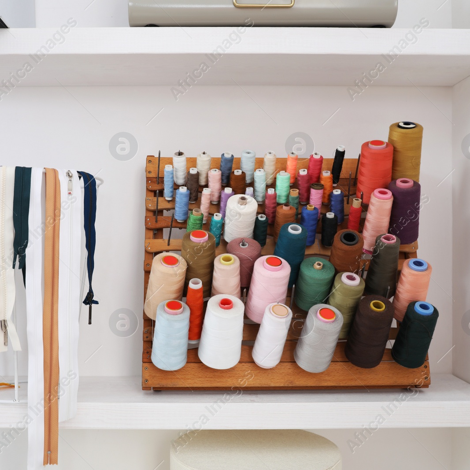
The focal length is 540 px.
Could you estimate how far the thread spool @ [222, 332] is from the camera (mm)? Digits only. 724
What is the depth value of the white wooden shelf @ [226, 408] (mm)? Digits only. 740
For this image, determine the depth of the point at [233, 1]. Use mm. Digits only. 769
